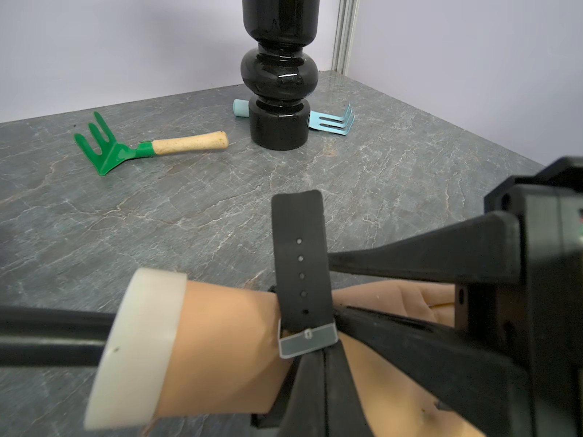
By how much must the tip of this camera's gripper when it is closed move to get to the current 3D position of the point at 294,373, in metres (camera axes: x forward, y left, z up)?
(0.001, 0.009, -0.007)

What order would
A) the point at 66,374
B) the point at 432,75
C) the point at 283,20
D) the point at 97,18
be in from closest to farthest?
the point at 66,374, the point at 283,20, the point at 97,18, the point at 432,75

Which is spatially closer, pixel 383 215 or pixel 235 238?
pixel 235 238

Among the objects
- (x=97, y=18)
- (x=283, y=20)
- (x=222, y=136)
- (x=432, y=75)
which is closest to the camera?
(x=283, y=20)

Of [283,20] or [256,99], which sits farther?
[256,99]

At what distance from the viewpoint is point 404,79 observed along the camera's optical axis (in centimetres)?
56.0

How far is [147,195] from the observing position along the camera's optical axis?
291mm

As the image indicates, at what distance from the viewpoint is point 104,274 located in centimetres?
22.3

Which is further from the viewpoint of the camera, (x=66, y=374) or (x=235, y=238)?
(x=235, y=238)

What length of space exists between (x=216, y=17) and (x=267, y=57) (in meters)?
0.272

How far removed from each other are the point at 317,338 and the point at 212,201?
234mm

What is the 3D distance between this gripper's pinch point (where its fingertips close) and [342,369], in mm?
22

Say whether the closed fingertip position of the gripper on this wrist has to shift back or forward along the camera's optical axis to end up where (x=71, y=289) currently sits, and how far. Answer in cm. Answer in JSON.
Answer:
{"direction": "forward", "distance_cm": 11.8}

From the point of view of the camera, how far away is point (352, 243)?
0.253 metres

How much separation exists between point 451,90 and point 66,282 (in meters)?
0.667

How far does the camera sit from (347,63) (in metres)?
0.672

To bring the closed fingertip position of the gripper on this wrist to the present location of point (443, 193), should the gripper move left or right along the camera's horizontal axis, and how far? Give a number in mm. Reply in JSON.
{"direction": "right", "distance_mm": 202}

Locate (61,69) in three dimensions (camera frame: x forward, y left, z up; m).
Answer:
(0.400, 0.337, 0.207)

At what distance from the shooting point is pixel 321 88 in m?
0.572

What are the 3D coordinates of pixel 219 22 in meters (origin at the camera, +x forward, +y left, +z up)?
(0.493, 0.137, 0.359)

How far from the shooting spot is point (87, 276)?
0.726 ft

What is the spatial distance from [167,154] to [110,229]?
0.423 ft

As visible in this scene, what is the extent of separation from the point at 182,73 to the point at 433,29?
52.3cm

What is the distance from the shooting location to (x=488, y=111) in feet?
1.479

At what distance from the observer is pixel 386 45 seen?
0.576m

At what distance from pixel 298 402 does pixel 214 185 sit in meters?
0.272

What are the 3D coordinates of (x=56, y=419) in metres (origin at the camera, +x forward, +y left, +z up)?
(0.158, 0.134, -0.108)
